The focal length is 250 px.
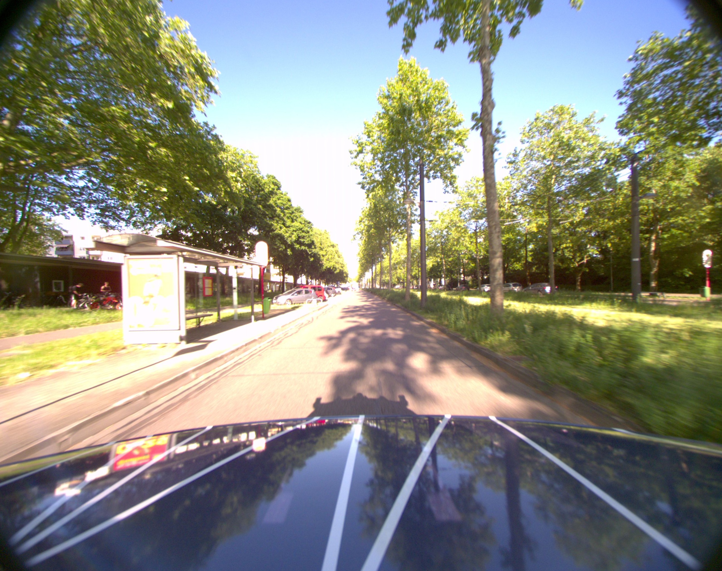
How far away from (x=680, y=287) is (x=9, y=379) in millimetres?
42228

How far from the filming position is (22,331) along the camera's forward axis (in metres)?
8.39

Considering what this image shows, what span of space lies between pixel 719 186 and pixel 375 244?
39.0 m

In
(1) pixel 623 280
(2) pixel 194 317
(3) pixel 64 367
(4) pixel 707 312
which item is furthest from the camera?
(1) pixel 623 280

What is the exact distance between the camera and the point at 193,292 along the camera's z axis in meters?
8.94

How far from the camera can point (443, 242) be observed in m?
43.4

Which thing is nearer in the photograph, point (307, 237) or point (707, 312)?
point (707, 312)

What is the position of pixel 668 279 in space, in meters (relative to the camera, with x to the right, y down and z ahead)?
(30.99, -0.92, 25.66)

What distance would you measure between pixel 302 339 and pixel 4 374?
5858mm

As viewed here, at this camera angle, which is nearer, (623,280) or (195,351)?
(195,351)

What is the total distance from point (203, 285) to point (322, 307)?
10266 millimetres

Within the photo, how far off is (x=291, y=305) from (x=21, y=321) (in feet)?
42.5

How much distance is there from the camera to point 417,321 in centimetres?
1133

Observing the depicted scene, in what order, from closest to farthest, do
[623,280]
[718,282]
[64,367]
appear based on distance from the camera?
[64,367] → [718,282] → [623,280]

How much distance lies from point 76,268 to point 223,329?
21.8 m

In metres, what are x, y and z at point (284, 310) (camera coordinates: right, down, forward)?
(-5.14, 1.48, 16.66)

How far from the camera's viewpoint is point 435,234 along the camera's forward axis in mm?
46030

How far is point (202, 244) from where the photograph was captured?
20623mm

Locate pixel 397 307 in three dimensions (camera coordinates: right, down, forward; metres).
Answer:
(2.46, 1.33, 17.60)

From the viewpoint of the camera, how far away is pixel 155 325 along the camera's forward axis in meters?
6.27

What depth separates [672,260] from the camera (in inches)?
997

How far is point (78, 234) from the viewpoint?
228 ft
